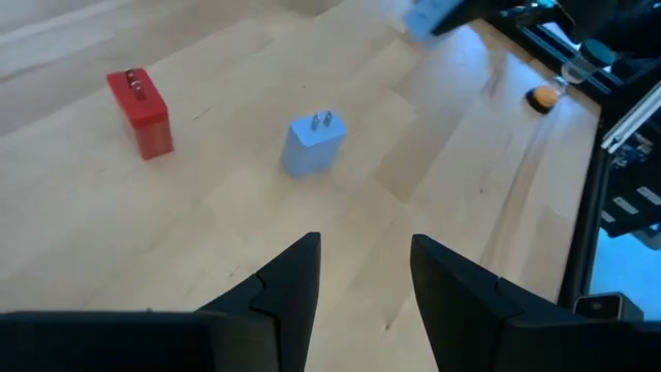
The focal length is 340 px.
A stop to keep the red plug block at (140, 102) from being shoved away by the gripper should go on which side of the red plug block at (140, 102), left or right, in the camera's view?
A: left
B: right
Answer:
A
For a viewer looking at a mirror reflection of this photo, which item sits on the left-hand side, the red plug block at (140, 102) or the light-blue plug block at (317, 132)?
A: the light-blue plug block
B: the red plug block
Answer:
A
